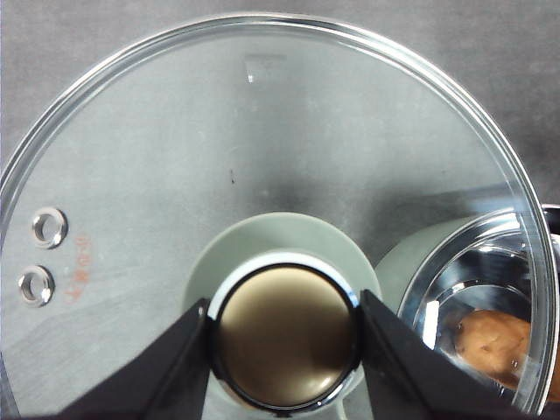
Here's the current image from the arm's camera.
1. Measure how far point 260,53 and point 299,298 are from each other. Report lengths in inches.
16.3
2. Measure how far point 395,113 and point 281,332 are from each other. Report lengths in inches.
15.5
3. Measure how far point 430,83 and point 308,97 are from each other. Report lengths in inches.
11.6
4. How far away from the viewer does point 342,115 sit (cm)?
45.0
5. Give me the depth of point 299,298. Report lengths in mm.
106
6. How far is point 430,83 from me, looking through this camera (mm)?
170
